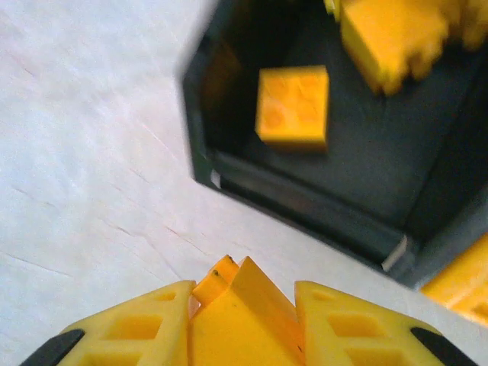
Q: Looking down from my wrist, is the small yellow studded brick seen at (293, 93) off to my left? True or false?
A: false
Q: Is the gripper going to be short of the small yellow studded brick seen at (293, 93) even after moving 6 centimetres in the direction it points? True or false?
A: true
